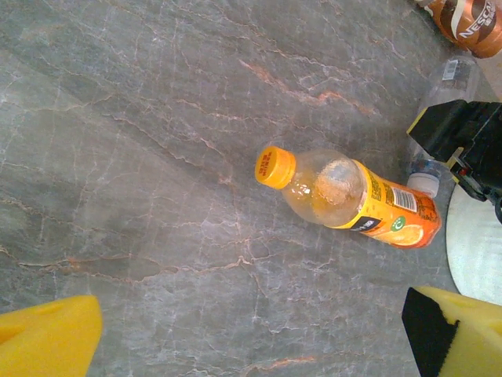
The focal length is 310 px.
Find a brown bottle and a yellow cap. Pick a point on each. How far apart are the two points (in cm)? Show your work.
Brown bottle: pixel (469, 23), depth ~ 39.2 cm
Yellow cap: pixel (276, 164), depth ~ 22.2 cm
Gap in the image plane ~ 32.8 cm
Depth gap = 39.2 - 22.2 = 17.0 cm
Total distance = sqrt(gap in the image plane**2 + depth gap**2) = sqrt(32.8**2 + 17.0**2) = 36.9 cm
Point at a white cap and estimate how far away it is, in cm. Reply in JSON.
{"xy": [422, 182], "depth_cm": 34.0}
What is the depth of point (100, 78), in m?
0.204
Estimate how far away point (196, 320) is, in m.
0.236
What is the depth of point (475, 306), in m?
0.073
